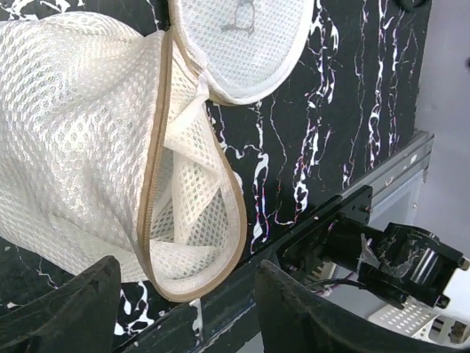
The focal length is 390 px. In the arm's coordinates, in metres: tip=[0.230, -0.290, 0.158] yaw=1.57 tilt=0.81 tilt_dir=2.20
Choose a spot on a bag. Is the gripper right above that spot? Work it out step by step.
Bag: pixel (98, 178)
Going straight down, the gripper lands at: (154, 243)
Gap right in the picture ≈ -0.008 m
Gap up in the picture ≈ 0.024 m
Picture right, in the arm's axes = (cos(yaw), sin(yaw)) = (cos(1.57), sin(1.57)) = (0.001, 1.000)
Picture up, in the arm's axes = (-sin(yaw), cos(yaw)) = (-1.000, 0.001)
Move = gap right × picture right + gap up × picture up = -0.008 × (0.001, 1.000) + 0.024 × (-1.000, 0.001) = (-0.024, -0.008) m
Target = tip + move = (0.230, -0.290) + (-0.024, -0.008) = (0.206, -0.298) m
Length of the move = √((-0.024)² + (-0.008)²) = 0.025 m
Lined up (within 0.02 m)? 0.025 ≥ 0.02, so no
